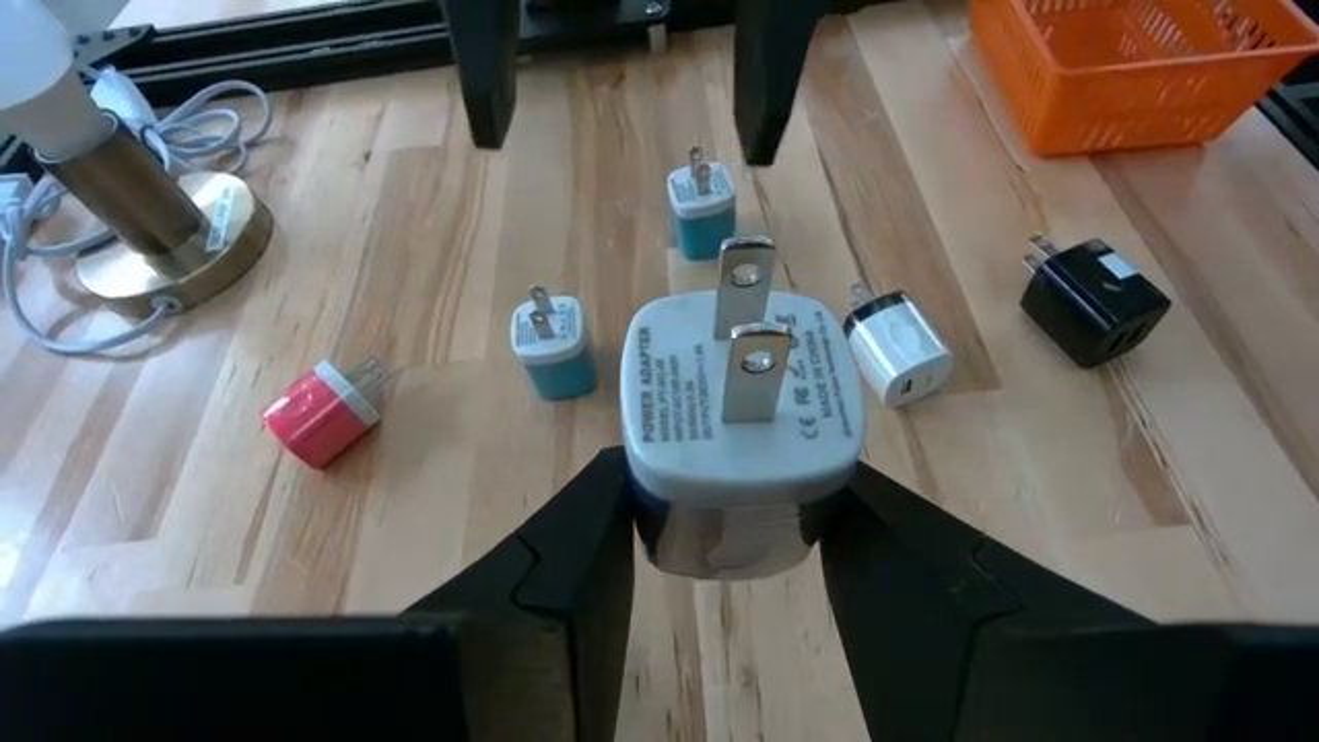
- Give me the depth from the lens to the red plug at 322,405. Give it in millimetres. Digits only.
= 271
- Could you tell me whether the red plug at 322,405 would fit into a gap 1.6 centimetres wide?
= No.
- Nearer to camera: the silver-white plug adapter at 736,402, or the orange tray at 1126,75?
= silver-white plug adapter
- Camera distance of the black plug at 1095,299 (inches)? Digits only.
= 9.9
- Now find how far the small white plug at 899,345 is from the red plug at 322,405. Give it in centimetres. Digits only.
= 23.1
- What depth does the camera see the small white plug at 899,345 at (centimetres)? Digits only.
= 25.3
